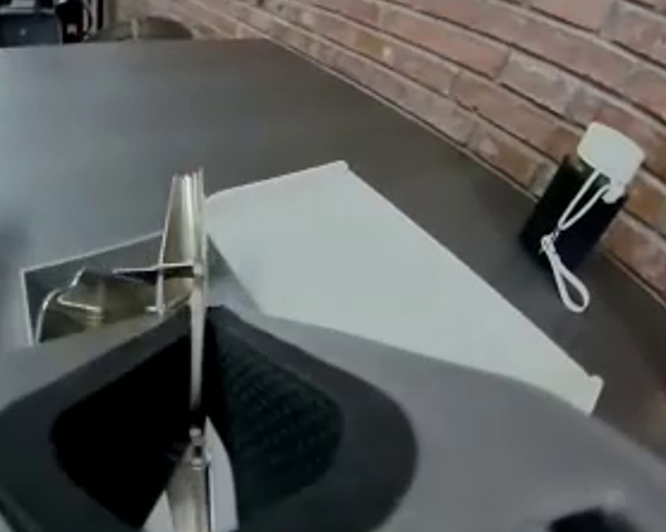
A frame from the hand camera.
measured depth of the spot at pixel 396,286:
233 millimeters
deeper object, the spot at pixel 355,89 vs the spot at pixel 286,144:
the spot at pixel 355,89
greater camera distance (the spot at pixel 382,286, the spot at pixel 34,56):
the spot at pixel 34,56
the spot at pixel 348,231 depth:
252 millimeters
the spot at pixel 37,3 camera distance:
844 millimeters
